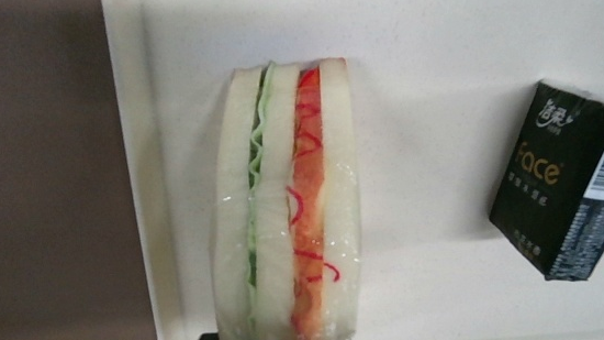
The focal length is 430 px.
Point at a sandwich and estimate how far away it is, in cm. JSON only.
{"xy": [275, 222], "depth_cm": 12.7}
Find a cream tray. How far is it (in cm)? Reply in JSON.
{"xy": [472, 35], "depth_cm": 18.3}
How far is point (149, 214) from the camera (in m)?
0.198
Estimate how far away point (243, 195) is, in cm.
13.2
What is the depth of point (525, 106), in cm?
19.8
